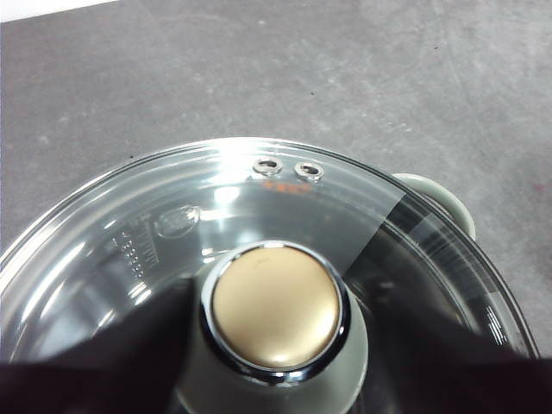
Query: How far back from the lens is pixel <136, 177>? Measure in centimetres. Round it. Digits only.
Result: 22
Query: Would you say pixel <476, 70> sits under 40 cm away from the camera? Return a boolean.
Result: False
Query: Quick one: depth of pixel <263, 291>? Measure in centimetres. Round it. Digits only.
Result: 12
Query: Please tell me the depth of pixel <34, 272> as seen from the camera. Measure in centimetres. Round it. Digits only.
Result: 18
